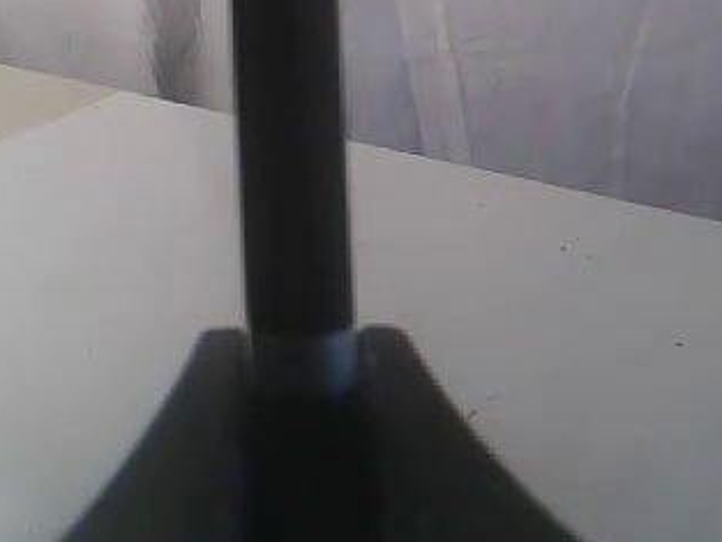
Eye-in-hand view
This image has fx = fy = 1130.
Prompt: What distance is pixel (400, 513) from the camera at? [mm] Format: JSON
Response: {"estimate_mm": 86}

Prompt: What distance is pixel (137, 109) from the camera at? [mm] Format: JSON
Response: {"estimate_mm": 1261}

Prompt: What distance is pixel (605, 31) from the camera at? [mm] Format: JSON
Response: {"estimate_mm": 887}

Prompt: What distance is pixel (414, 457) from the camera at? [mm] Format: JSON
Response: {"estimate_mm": 92}

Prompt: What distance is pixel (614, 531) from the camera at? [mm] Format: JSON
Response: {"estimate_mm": 540}

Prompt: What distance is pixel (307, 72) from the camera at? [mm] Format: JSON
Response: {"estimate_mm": 91}

